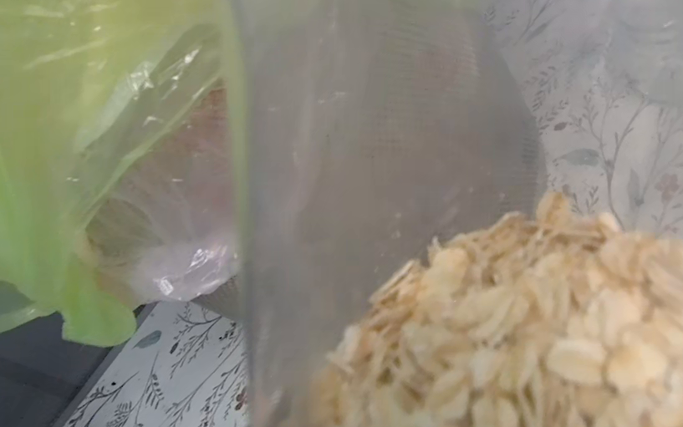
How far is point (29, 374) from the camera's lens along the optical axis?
59.4 centimetres

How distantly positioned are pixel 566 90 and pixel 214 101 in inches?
5.38

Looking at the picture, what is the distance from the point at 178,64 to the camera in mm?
181

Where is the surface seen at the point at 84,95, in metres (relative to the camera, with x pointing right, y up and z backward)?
(-0.069, 0.033, -0.179)

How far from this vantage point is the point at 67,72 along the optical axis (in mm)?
175

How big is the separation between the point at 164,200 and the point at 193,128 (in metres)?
0.029

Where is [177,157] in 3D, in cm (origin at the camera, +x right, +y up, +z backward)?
(-5.2, 2.0, -21.2)

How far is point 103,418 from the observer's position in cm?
53.9

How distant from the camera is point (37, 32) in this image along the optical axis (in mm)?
167

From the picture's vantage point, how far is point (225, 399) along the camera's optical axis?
0.462m

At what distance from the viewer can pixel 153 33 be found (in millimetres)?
174

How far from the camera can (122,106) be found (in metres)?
0.183

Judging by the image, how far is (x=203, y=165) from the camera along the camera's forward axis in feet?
0.707

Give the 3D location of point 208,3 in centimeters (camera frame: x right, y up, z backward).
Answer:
(-3.8, 5.9, -17.5)
